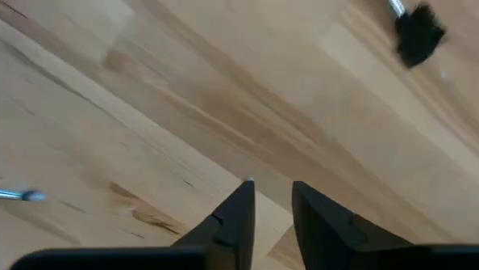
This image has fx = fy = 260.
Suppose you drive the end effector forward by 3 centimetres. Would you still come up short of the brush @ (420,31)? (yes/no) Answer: yes
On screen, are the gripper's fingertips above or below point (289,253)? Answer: above
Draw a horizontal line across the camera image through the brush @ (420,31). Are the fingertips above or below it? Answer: below
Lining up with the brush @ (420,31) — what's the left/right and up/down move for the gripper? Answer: right by 8.5 centimetres, up by 6.4 centimetres
